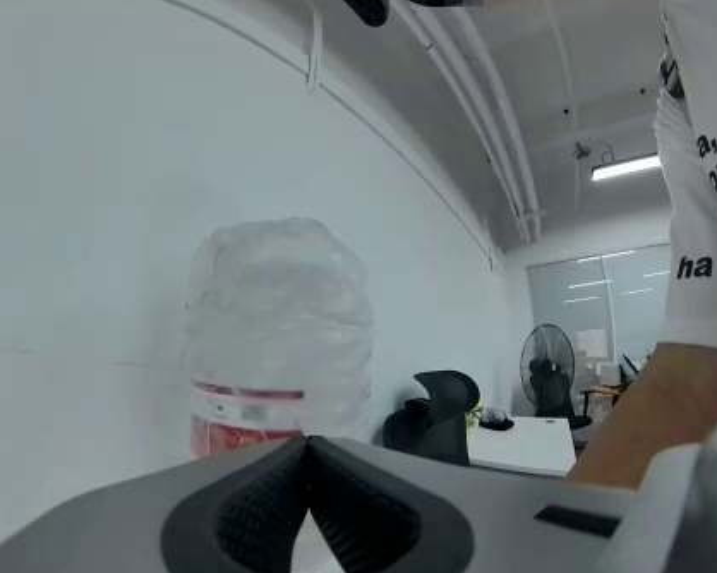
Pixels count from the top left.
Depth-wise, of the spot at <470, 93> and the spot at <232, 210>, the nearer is the spot at <232, 210>.
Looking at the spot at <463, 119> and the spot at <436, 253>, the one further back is the spot at <463, 119>.
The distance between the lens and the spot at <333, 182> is 0.8 m.
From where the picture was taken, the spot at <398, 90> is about 1.6 m away.
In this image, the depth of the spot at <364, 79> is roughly 1.2 m.
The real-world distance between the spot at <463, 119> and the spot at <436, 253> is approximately 1.4 m.
